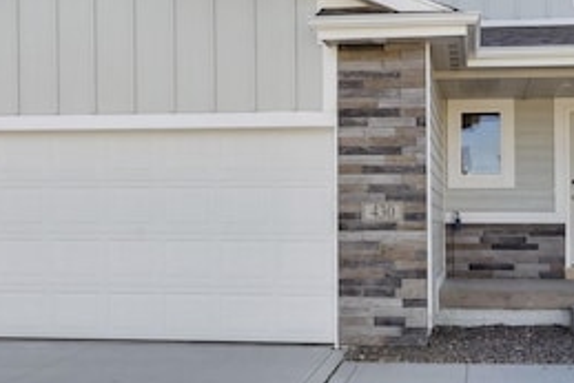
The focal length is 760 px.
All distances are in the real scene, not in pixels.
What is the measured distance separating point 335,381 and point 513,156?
4.58 metres

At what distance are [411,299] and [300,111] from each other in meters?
2.04

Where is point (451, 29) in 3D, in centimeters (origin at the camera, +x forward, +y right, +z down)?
(663, 149, -146)

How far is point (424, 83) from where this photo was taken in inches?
272

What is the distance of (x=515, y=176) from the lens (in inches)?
366

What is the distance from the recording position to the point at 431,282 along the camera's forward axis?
7.29 metres

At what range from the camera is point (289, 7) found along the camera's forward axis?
7149 millimetres

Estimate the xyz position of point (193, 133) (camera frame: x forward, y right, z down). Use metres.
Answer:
(7.51, -0.86, -0.57)

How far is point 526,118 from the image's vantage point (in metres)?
9.32

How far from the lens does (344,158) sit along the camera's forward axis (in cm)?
711

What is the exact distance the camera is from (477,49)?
296 inches

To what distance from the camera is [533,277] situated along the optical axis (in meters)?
9.23

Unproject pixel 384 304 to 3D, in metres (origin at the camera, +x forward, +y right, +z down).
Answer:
(7.06, 0.93, 1.05)

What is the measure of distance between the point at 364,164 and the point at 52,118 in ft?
10.2

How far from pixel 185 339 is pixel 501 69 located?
4223mm

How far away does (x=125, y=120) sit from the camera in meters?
7.57
